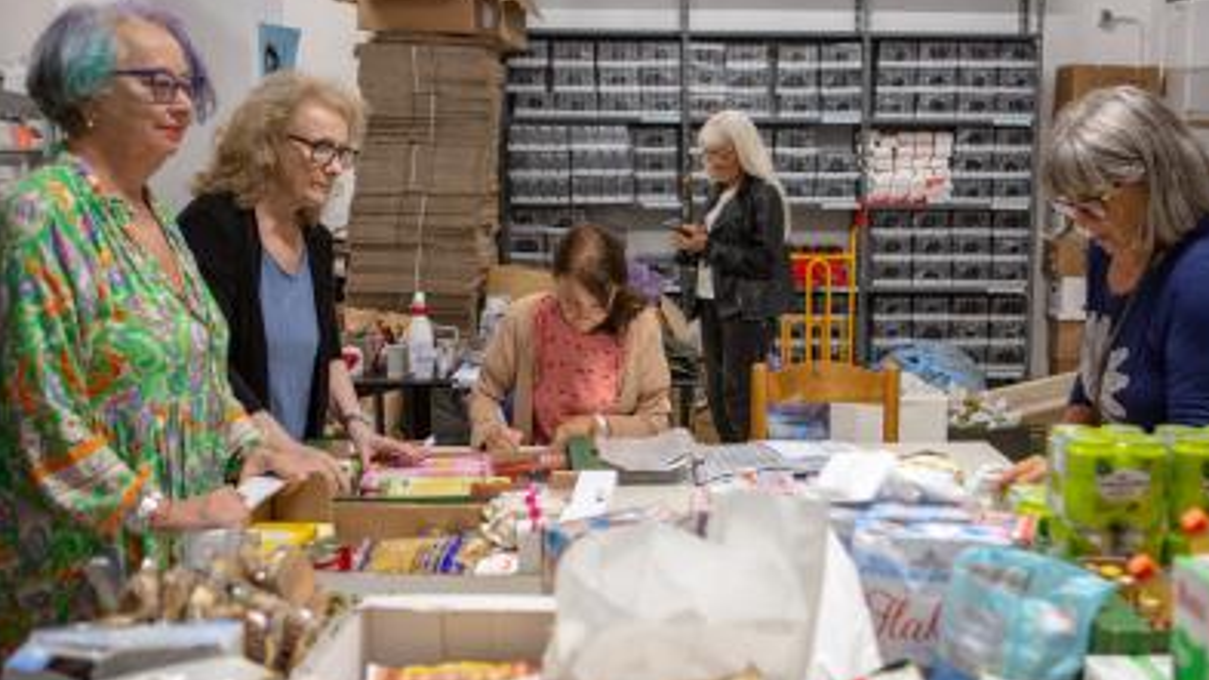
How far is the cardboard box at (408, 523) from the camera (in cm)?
224.6
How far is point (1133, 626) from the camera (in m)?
1.358
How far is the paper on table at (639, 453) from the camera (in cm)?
264.5
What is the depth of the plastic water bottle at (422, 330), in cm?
448.6
